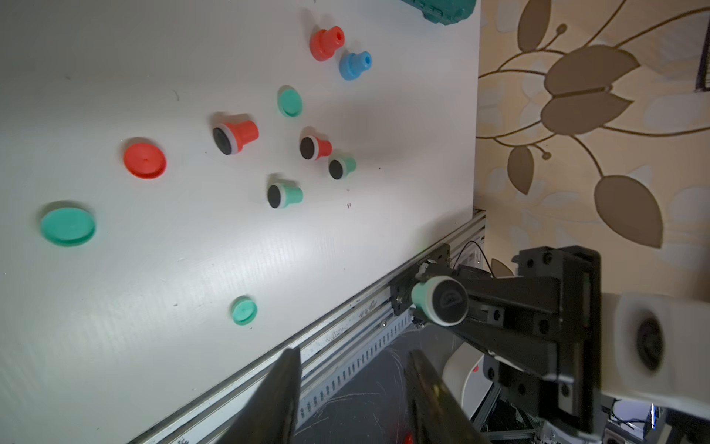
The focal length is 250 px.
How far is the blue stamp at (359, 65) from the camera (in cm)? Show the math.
Physical size ~ 4.2 cm
Opposite edges: (338, 67), (371, 65)
Apparent size = sqrt((371 - 338)**2 + (67 - 65)**2) = 33 px
Depth = focal length * physical size / apparent size = 250 * 4.2 / 33 = 31.8 cm
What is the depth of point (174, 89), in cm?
20.5
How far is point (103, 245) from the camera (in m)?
0.19
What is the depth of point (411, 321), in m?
0.51
